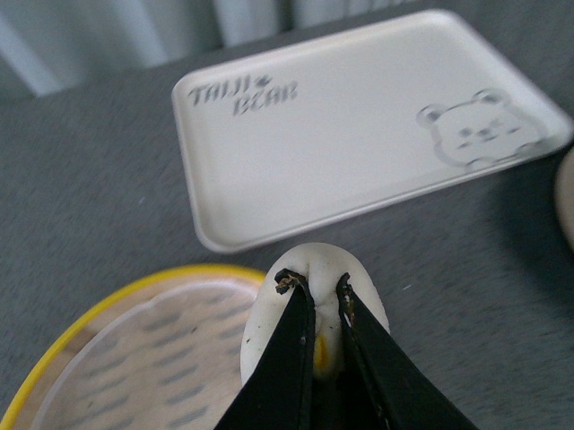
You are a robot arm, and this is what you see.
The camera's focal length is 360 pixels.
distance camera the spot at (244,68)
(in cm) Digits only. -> 47.2
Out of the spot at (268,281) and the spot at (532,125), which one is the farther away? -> spot at (532,125)
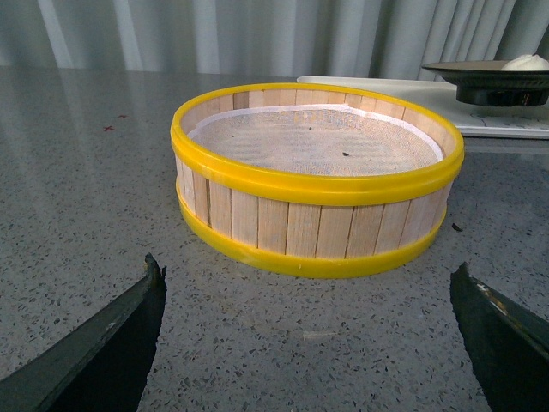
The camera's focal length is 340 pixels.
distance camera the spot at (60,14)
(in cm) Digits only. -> 64.2
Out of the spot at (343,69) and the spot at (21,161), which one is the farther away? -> spot at (343,69)
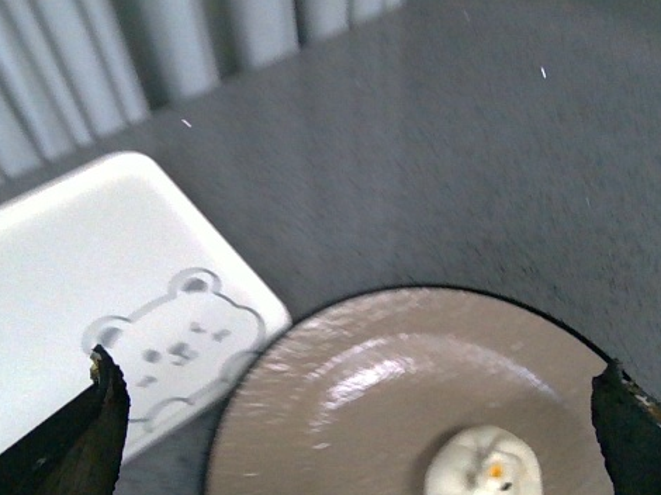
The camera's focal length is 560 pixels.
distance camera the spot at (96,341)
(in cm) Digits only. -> 38.0
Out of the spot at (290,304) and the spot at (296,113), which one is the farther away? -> spot at (296,113)
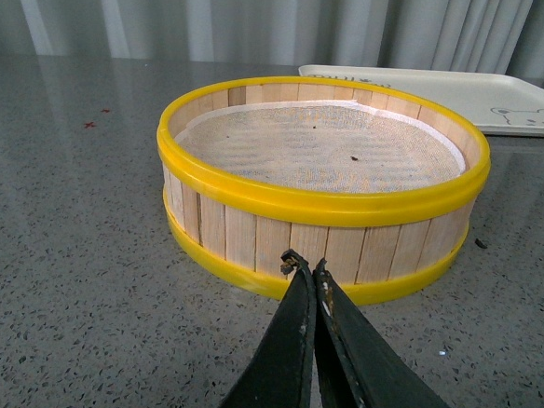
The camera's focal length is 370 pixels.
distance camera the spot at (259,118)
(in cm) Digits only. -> 34.5
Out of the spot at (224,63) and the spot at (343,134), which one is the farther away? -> spot at (224,63)
